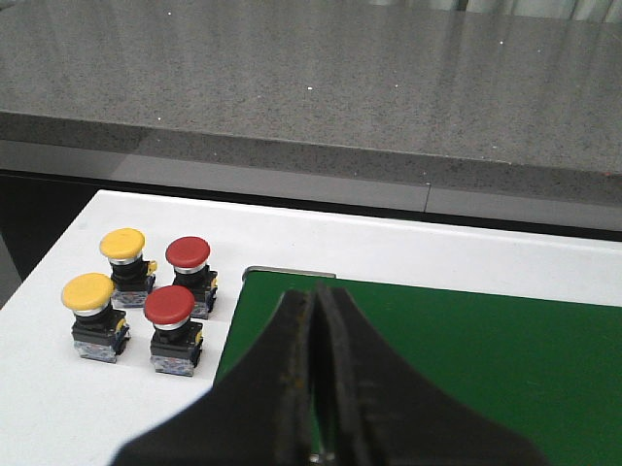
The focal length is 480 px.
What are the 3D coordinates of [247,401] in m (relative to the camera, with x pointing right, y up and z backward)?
(-0.009, -0.027, -0.069)

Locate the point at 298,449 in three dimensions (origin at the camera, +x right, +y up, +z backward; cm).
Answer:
(-0.2, -3.2, -6.4)

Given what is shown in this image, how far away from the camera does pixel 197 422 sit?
2.45 inches

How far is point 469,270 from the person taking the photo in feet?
1.706

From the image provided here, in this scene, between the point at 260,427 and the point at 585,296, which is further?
the point at 585,296

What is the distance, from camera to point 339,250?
53.8 cm

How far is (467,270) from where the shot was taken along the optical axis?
1.706ft

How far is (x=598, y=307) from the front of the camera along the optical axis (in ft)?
1.280

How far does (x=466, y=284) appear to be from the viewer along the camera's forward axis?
1.649ft

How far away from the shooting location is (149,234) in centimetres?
54.7

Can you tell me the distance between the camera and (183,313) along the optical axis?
1.193 feet

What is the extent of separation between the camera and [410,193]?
0.568m

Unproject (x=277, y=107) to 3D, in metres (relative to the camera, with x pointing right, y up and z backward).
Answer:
(-0.044, 0.132, -0.605)

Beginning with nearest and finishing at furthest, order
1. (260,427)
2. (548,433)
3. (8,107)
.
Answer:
(260,427) < (548,433) < (8,107)

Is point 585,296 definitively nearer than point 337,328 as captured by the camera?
No

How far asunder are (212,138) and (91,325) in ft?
0.815

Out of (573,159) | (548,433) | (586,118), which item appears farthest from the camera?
(586,118)

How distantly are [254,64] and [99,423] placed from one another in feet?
1.724

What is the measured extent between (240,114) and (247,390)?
540mm

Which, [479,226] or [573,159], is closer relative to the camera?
[573,159]

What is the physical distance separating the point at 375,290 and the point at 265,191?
0.246m

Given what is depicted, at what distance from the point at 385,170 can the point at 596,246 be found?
0.263m

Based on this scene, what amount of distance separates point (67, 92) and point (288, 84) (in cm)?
28.4
